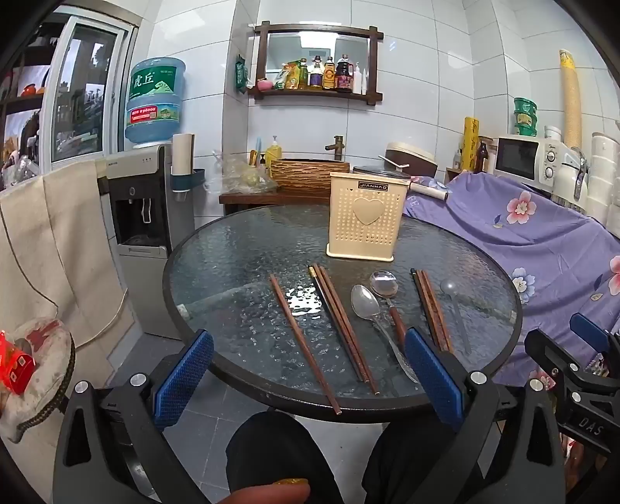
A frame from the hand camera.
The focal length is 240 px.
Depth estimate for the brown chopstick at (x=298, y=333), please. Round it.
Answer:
26cm
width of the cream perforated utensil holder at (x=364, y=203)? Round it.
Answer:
13cm
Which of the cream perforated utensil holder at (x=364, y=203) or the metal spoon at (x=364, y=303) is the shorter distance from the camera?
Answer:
the metal spoon
